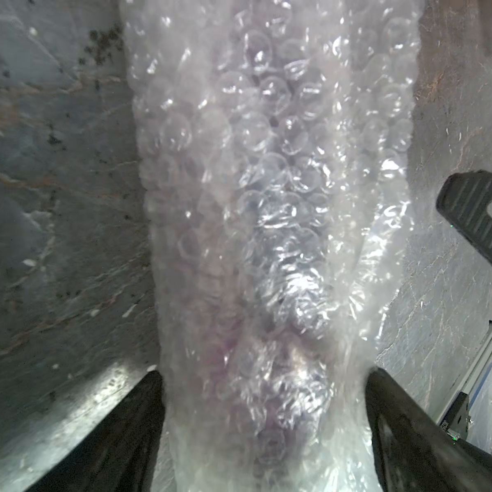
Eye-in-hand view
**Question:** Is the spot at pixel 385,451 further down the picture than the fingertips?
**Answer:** yes

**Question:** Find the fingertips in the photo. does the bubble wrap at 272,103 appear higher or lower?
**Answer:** higher

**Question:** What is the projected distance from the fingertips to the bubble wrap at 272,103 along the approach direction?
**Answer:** 0.7 inches

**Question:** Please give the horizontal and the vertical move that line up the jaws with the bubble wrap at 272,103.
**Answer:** right: 0.1 inches, up: 3.3 inches

